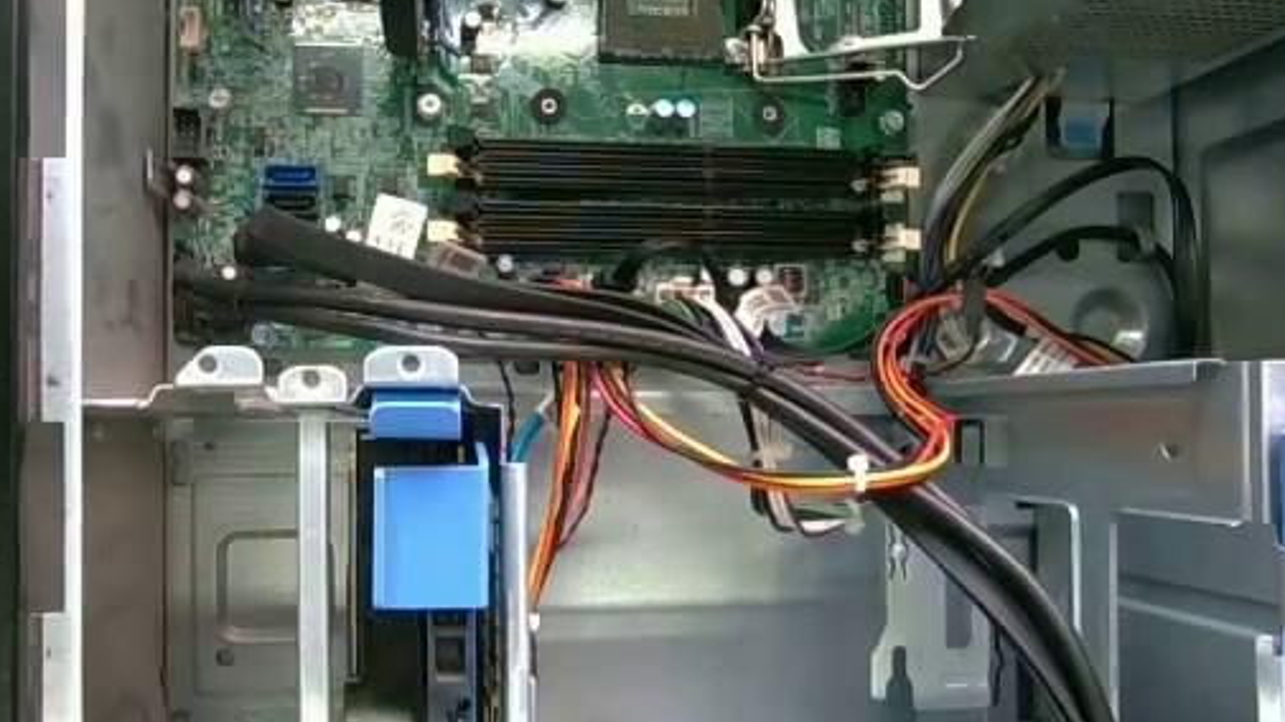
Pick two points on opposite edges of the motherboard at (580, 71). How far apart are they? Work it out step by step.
Actual size: about 22.6 cm
Edges: (171, 71), (861, 71)
Size in the image = 861 - 171 = 690 px
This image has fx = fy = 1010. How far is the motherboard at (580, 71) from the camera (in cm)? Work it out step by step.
Distance = focal length * actual size / size in the image = 1010 * 22.6 / 690 = 33.1 cm
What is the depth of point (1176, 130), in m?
0.364
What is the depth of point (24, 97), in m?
0.164
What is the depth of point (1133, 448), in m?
0.236
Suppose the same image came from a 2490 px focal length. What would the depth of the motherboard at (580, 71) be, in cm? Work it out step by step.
Distance = focal length * actual size / size in the image = 2490 * 22.6 / 690 = 81.6 cm
